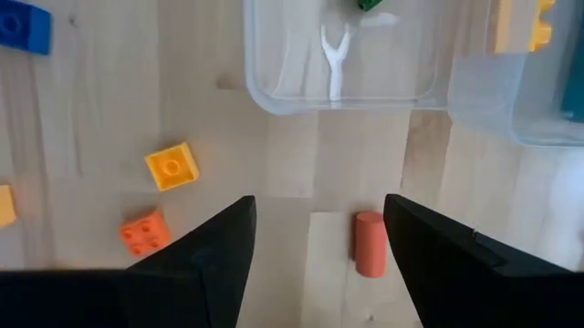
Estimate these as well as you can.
- Starting a slow downward pan at the top of the picture, which would a viewer see before the other: the small yellow block at column 171, row 162 or the orange cylinder block at column 370, row 226?
- The small yellow block
- Which way should I push the small yellow block at column 171, row 162 to get it farther from the orange cylinder block at column 370, row 226: right or left, from the camera's view?
- Left
- From the camera's perspective, if the gripper moves sideways to knock the orange cylinder block at column 370, row 226 aside, is the gripper side closest to the orange cylinder block at column 370, row 226 its left or right?
- Right
